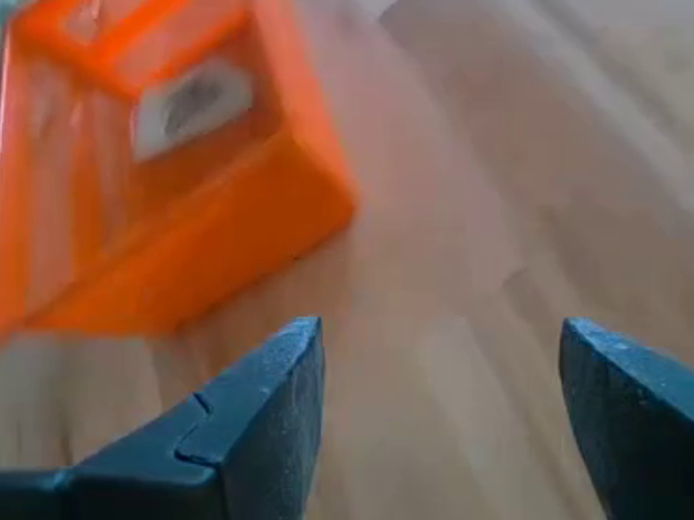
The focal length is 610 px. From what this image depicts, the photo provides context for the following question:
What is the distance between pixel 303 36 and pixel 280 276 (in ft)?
0.339

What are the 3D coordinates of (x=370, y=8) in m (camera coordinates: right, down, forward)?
(0.009, -0.096, 0.228)

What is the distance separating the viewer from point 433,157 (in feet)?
0.615

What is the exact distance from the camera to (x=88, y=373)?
23.6 centimetres

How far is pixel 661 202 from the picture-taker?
0.146 metres

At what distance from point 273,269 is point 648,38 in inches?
5.23

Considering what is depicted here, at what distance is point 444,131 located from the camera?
18.9cm

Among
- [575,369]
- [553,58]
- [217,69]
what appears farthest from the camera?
[217,69]

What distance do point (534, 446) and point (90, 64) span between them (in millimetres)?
237

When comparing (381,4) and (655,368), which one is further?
(381,4)

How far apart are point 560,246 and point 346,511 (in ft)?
0.293

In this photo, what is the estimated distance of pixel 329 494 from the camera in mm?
166

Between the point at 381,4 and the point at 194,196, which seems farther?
the point at 381,4

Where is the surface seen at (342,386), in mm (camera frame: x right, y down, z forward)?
(-1, 36, 176)

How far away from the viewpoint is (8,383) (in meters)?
0.261

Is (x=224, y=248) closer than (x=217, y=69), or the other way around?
(x=224, y=248)

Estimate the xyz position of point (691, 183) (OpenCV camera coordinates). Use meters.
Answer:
(0.085, -0.019, 0.143)

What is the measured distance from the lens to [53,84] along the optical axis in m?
0.246

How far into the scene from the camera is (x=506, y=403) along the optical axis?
0.149m

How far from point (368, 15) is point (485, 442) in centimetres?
16.0

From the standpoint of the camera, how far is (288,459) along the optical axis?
8.3 cm

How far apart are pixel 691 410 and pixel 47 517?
0.214ft

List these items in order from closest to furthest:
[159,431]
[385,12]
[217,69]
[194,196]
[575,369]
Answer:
[159,431] → [575,369] → [194,196] → [385,12] → [217,69]
